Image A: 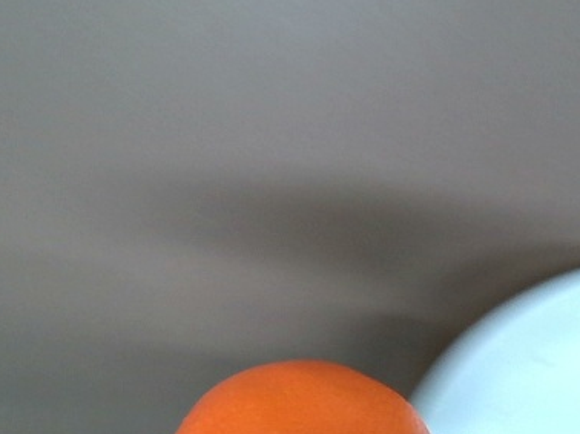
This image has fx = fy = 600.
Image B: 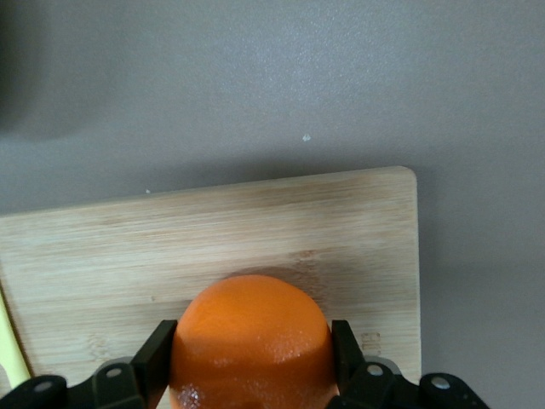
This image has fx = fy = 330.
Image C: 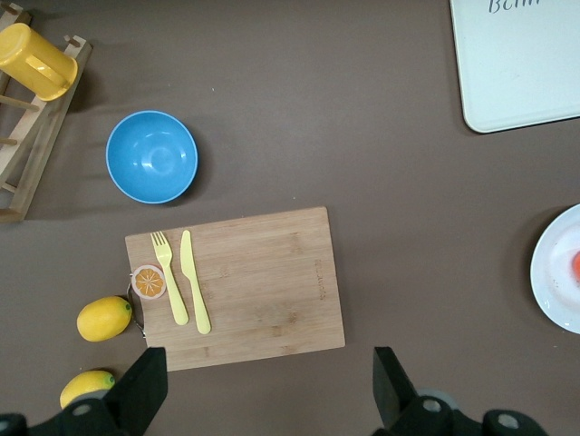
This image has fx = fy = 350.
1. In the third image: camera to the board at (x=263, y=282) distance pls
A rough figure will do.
57cm
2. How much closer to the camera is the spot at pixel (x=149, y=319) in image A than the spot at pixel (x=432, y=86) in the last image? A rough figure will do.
27cm
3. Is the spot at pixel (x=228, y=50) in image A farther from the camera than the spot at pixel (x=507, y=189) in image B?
Yes
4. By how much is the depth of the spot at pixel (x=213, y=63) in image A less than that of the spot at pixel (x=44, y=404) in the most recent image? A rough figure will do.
36cm
